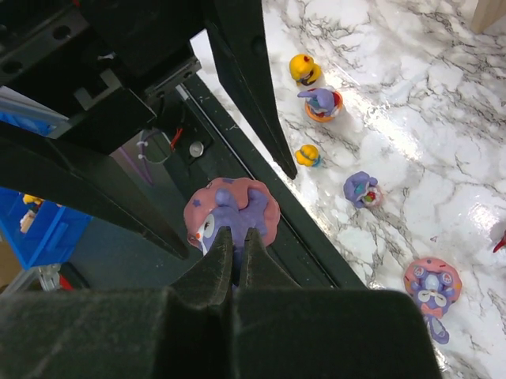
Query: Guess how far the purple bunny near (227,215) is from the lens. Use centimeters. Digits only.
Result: 16.9
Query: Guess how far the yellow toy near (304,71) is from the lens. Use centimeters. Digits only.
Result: 43.4
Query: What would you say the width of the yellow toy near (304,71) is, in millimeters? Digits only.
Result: 36
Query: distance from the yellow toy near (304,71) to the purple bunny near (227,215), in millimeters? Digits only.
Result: 332
